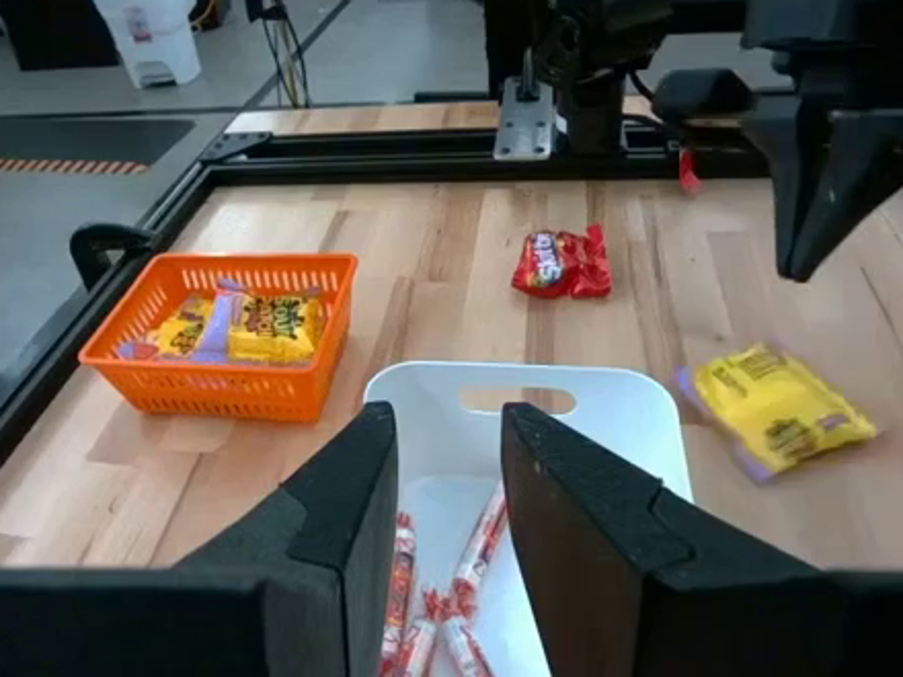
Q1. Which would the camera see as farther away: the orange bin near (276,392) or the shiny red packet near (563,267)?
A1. shiny red packet

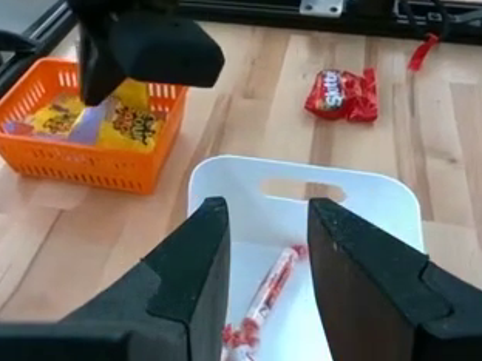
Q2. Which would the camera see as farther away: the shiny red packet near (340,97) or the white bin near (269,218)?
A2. shiny red packet

